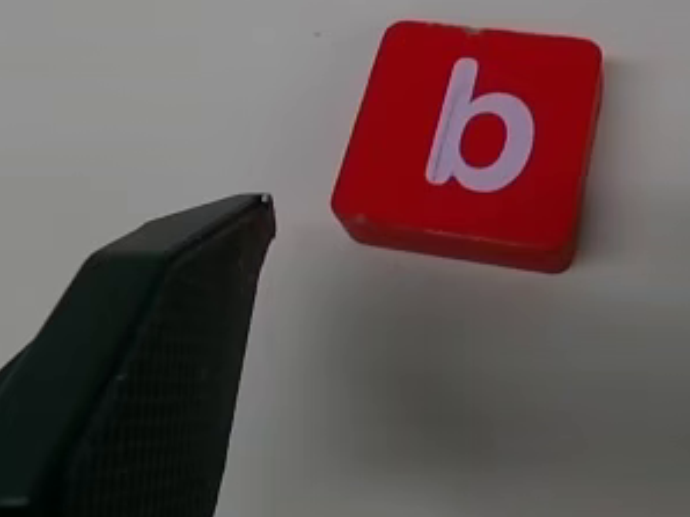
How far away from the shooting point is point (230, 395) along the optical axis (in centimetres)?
9.4

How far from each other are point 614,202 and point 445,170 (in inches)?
1.14

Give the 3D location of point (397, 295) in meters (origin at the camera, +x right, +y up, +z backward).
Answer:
(0.008, -0.005, -0.137)

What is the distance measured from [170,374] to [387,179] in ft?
0.191

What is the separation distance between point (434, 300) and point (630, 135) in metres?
0.041

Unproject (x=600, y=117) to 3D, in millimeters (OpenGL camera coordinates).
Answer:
(41, 22, -141)

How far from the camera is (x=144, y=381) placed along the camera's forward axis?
0.072m

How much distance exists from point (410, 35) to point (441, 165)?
0.072ft

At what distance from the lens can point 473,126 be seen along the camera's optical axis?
0.126 m

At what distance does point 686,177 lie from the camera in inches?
5.25

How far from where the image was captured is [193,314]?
0.266 feet

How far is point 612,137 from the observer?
0.139 meters

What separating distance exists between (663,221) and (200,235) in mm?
76

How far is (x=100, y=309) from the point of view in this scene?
7.3 centimetres

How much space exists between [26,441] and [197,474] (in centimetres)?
2.1

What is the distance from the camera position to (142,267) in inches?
3.06

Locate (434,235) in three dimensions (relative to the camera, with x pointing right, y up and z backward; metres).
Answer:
(0.012, 0.003, -0.123)

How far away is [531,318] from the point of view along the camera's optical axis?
0.431 ft
